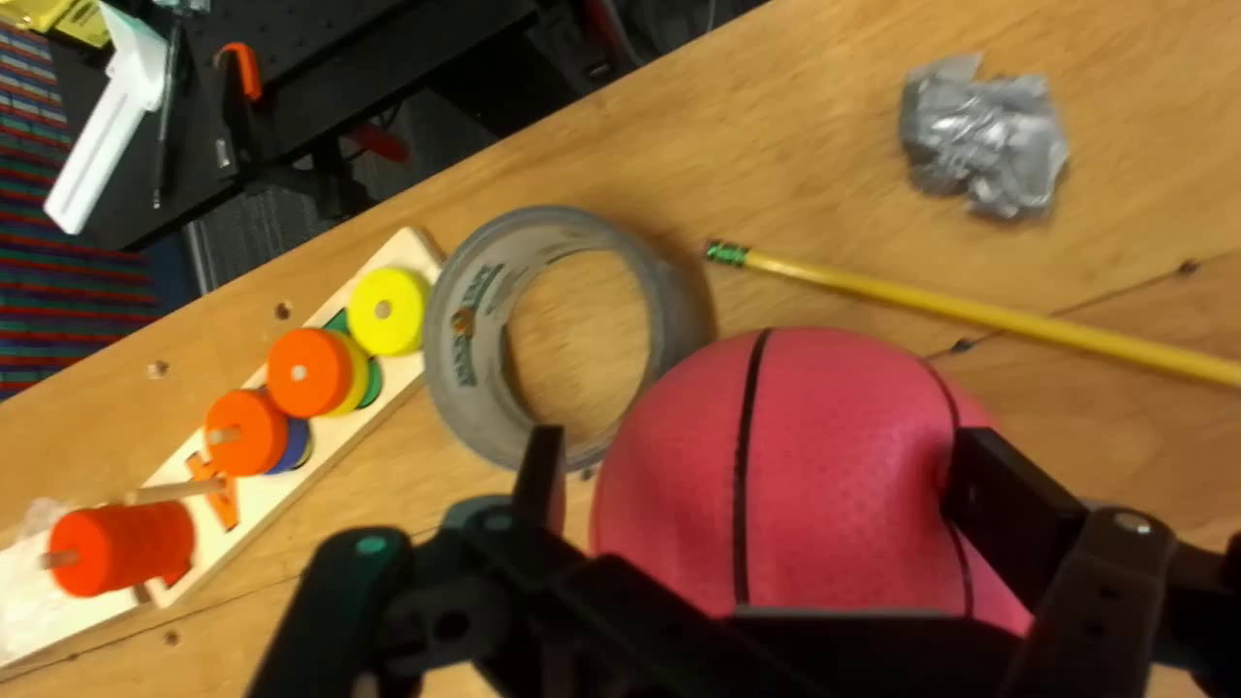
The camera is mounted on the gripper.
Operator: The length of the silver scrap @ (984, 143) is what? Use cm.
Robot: 5.2 centimetres
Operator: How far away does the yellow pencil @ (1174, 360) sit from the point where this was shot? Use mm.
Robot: 213 millimetres
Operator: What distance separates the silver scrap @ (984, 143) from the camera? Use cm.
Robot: 22.1 centimetres
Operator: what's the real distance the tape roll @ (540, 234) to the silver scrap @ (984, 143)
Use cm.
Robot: 14.7 centimetres
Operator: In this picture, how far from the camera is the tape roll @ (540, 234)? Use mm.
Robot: 252 millimetres
